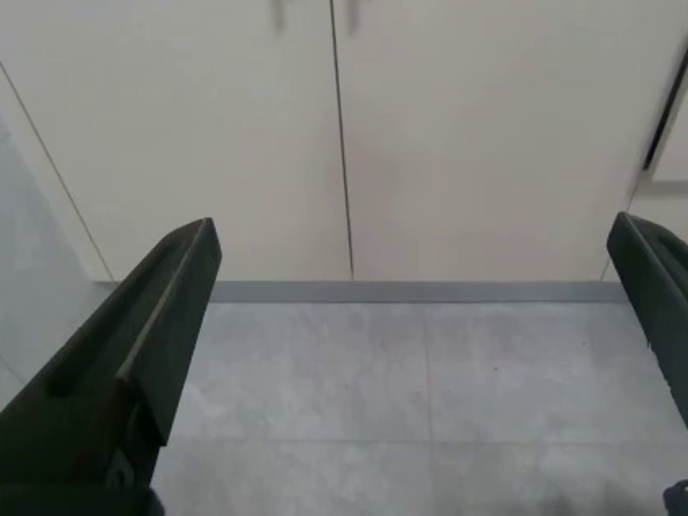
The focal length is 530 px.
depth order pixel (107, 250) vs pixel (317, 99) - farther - Pixel (107, 250).
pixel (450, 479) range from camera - 77 cm.
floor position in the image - (396, 396)
